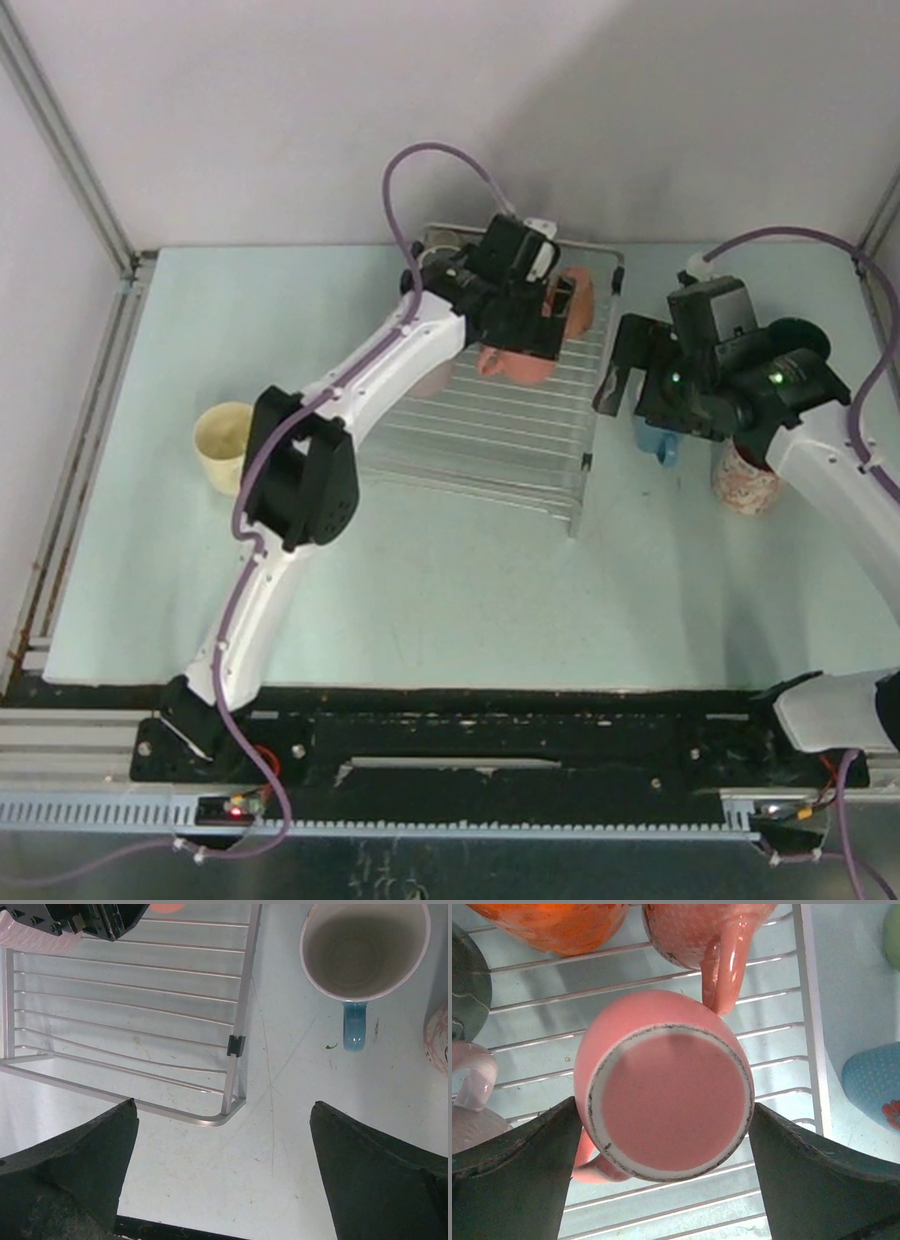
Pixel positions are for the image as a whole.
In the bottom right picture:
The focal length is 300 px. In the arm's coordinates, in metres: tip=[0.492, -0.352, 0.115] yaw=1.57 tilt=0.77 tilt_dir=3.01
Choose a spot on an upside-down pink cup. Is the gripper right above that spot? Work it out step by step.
Upside-down pink cup: pixel (669, 1100)
Spot straight below the gripper: (667, 1108)
Error right in the picture ≈ -0.002 m
Error up in the picture ≈ 0.010 m
Picture right, in the arm's axes = (cos(yaw), sin(yaw)) = (cos(1.57), sin(1.57)) = (0.001, 1.000)
Picture up, in the arm's axes = (-sin(yaw), cos(yaw)) = (-1.000, 0.001)
Move = error right × picture right + error up × picture up = -0.002 × (0.001, 1.000) + 0.010 × (-1.000, 0.001) = (-0.010, -0.002) m
New position = tip + move = (0.492, -0.352) + (-0.010, -0.002) = (0.482, -0.354) m
Length of the move = √((-0.010)² + (-0.002)²) = 0.010 m
Lined up (within 0.02 m)? 0.010 < 0.02, so yes
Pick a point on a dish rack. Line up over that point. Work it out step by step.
Dish rack: pixel (806, 1009)
Spot straight below the gripper: (667, 1108)
Error right in the picture ≈ 0.095 m
Error up in the picture ≈ 0.053 m
Picture right, in the arm's axes = (cos(yaw), sin(yaw)) = (cos(1.57), sin(1.57)) = (0.001, 1.000)
Picture up, in the arm's axes = (-sin(yaw), cos(yaw)) = (-1.000, 0.001)
Move = error right × picture right + error up × picture up = 0.095 × (0.001, 1.000) + 0.053 × (-1.000, 0.001) = (-0.053, 0.095) m
New position = tip + move = (0.492, -0.352) + (-0.053, 0.095) = (0.439, -0.257) m
Length of the move = √((-0.053)² + 0.095²) = 0.109 m
Lined up before the move (within 0.02 m)? 0.109 ≥ 0.02, so no
